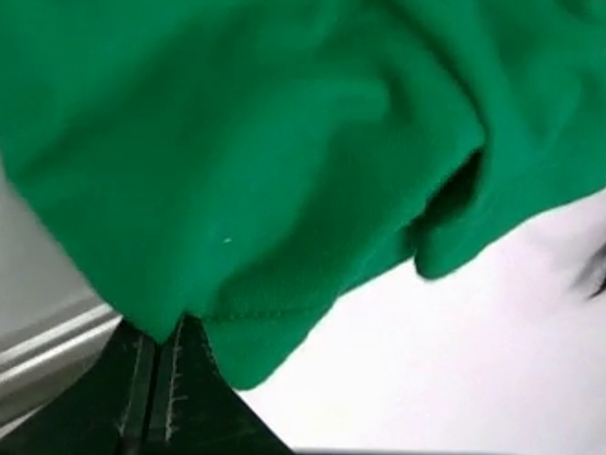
**Question:** I need the actual distance from pixel (6,319) to pixel (385,61), not the on-screen one. (in cm) Answer in JSON.
**Answer:** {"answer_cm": 11.6}

**Question:** Looking at this photo, what's the depth of pixel (444,166), in cm? Answer in JSON.
**Answer:** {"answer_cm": 19.1}

**Question:** Which is the far one, pixel (374,334) or pixel (231,236)? Answer in JSON.
**Answer:** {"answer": "pixel (374,334)"}

**Question:** Quick one: depth of pixel (308,107), in cm? Answer in JSON.
**Answer:** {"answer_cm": 17.5}

**Question:** closer to camera: pixel (116,295) or pixel (385,61)? Answer in JSON.
**Answer:** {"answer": "pixel (116,295)"}

**Question:** please estimate depth for pixel (6,319)
(in cm) Answer in JSON.
**Answer:** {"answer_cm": 17.4}

